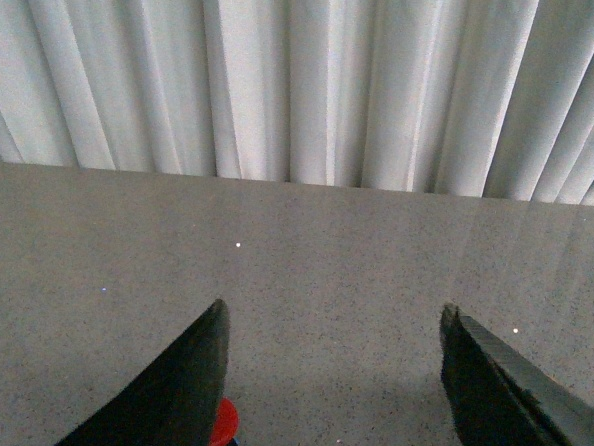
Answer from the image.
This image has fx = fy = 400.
Q: Please report the distance between the lens and the spot at (395,357).
A: The spot at (395,357) sits about 38.7cm away.
Q: Give an estimate of the distance between the spot at (9,327) and the spot at (120,242).
A: I get 17.6cm.
Q: Between the spot at (9,327) and the spot at (167,382), which is further from where the shot was taken?
A: The spot at (9,327) is farther.
